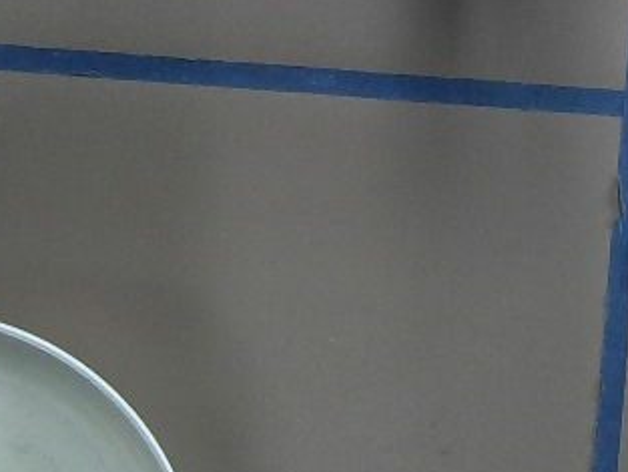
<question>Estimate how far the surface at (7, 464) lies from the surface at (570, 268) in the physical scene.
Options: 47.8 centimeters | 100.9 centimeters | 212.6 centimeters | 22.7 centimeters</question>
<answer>22.7 centimeters</answer>
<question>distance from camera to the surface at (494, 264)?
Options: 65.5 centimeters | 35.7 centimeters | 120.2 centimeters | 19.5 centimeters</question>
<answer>35.7 centimeters</answer>
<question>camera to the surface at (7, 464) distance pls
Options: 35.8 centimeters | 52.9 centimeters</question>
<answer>35.8 centimeters</answer>
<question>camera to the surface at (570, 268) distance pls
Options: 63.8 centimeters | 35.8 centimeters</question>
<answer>35.8 centimeters</answer>
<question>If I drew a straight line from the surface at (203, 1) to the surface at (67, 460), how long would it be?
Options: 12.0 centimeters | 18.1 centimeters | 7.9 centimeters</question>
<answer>18.1 centimeters</answer>
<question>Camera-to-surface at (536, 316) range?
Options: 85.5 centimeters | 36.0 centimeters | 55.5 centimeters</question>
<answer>36.0 centimeters</answer>
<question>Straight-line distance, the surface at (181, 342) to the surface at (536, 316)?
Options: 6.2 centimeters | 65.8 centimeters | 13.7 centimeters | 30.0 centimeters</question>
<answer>13.7 centimeters</answer>
